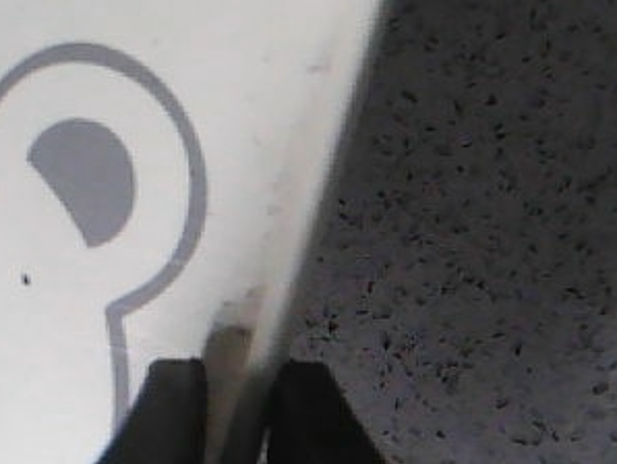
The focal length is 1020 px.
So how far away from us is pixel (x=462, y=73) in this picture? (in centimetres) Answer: 22.5 centimetres
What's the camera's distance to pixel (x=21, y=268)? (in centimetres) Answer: 14.1 centimetres
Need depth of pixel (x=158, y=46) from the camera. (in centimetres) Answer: 13.1 centimetres
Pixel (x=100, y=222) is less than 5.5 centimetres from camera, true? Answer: nope
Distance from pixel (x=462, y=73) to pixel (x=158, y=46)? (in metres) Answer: 0.108 metres
